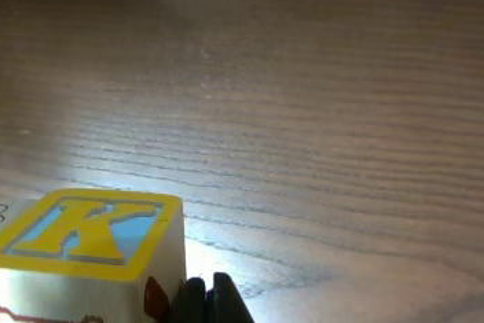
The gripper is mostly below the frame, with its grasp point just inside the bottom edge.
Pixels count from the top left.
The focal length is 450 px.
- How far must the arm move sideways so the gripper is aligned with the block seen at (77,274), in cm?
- 2.0 cm to the left
